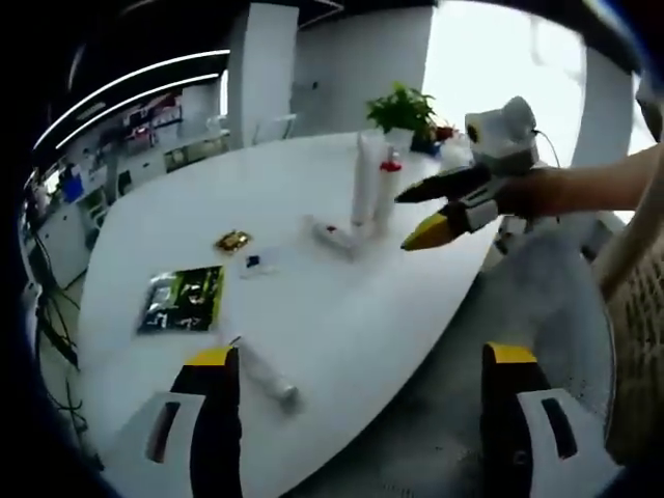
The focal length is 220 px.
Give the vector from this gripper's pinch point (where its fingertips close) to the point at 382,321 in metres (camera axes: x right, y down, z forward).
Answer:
(0.038, 0.032, 0.139)

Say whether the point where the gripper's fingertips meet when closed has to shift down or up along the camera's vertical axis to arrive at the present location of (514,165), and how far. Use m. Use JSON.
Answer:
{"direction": "up", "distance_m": 0.140}

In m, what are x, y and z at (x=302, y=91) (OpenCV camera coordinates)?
(-0.779, -2.484, 2.594)

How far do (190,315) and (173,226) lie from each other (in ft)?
0.971

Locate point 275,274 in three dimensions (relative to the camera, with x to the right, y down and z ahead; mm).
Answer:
(-115, 29, 309)

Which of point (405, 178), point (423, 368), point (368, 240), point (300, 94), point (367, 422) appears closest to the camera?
point (367, 422)

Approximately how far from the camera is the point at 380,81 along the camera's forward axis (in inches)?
82.66

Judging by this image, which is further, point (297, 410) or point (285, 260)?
point (285, 260)

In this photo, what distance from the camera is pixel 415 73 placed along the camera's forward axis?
184.1 centimetres

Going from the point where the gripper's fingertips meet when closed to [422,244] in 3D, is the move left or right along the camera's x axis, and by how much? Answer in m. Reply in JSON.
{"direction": "right", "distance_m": 0.064}

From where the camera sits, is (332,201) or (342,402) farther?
(332,201)

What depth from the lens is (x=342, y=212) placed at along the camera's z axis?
46.6cm

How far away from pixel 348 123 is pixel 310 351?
3110 millimetres

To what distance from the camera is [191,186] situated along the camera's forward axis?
570 mm

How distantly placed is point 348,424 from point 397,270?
9.24 inches

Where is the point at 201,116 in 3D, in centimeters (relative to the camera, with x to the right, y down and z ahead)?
(-209.6, -190.8, 201.9)

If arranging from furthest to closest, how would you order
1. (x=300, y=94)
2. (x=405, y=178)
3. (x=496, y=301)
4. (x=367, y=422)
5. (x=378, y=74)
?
(x=300, y=94), (x=378, y=74), (x=405, y=178), (x=496, y=301), (x=367, y=422)

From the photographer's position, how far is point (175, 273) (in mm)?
278

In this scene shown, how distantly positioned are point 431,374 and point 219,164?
1011 millimetres

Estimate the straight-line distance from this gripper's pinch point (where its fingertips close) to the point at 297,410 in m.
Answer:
0.122

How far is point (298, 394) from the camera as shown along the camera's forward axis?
18.2 centimetres

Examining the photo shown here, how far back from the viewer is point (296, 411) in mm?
168

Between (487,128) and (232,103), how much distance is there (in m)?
3.030

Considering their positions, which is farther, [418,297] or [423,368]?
[418,297]

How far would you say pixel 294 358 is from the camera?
214mm

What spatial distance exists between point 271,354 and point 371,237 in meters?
0.268

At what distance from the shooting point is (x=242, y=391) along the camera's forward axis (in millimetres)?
173
